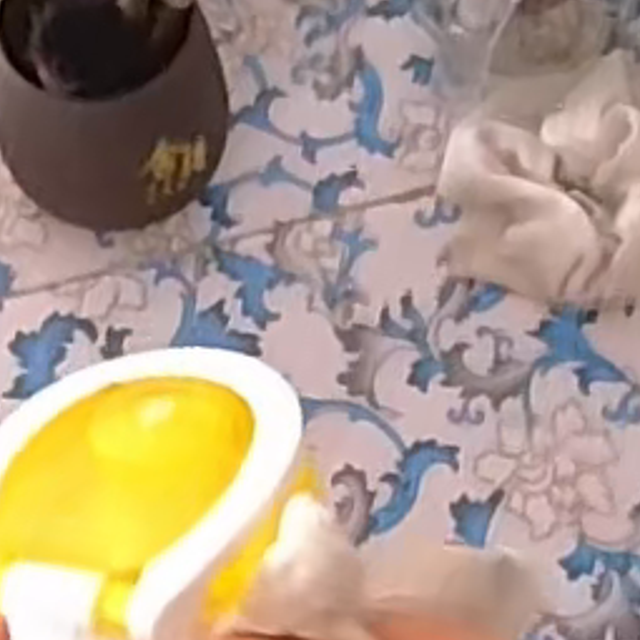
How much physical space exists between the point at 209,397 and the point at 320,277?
0.799 ft

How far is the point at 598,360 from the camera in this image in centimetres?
50.3

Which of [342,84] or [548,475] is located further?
[342,84]

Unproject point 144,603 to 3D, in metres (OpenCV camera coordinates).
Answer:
(-0.027, 0.044, 0.230)

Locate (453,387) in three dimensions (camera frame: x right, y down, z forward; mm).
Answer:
(45, 22, 498)

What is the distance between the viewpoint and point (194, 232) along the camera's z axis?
20.30 inches

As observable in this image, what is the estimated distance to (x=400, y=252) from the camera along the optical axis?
515 mm

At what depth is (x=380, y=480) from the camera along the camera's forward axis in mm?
486

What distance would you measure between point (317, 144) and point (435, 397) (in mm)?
104

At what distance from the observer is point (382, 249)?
51.7 centimetres

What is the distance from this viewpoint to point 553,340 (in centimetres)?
50.5

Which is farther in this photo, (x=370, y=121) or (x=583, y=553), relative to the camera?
(x=370, y=121)

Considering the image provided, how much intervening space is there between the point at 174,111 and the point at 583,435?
173 millimetres

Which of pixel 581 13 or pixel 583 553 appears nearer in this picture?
pixel 583 553

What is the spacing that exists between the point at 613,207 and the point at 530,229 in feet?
0.10

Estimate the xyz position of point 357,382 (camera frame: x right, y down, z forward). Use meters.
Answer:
(0.013, 0.021, 0.498)

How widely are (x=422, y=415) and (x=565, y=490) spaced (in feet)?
0.17

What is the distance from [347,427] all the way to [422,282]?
0.193 feet

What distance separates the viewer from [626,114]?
0.48 meters

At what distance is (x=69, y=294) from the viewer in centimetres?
50.7

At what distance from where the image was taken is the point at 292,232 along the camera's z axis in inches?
20.37
